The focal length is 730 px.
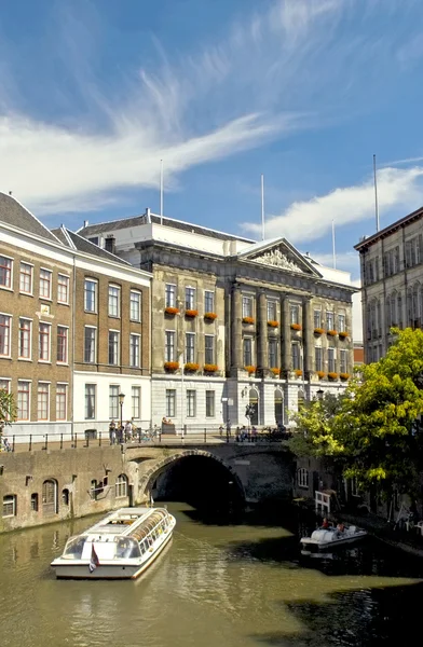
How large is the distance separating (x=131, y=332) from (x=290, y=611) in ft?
125

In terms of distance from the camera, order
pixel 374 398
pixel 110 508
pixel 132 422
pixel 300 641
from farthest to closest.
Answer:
pixel 132 422
pixel 110 508
pixel 374 398
pixel 300 641

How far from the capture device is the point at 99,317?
199 ft

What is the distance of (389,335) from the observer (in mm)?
56750

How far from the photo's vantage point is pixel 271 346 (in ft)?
255

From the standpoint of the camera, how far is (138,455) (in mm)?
53844

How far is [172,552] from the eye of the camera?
3981 cm

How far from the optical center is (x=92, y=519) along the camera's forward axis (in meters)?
47.2

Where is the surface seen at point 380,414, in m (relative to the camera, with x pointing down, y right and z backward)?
(4.63, 8.58, -37.12)

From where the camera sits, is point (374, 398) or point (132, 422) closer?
point (374, 398)

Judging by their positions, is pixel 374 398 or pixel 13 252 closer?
pixel 374 398

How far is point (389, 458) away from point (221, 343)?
37067 millimetres

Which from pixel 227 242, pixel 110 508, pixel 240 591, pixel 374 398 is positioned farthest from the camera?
pixel 227 242

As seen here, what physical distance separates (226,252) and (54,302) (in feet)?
79.1

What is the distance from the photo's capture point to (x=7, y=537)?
4081cm

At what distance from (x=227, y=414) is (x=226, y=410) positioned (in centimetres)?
44

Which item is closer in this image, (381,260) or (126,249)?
(381,260)

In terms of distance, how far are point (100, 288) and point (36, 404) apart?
12.3 metres

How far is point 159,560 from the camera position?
125 ft

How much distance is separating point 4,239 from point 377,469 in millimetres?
29554

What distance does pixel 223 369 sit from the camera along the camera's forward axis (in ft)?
242

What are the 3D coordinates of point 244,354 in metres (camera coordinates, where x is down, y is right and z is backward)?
(3.16, 3.38, -75.06)

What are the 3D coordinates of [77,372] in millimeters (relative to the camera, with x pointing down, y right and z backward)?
(3893, -10651, -57938)
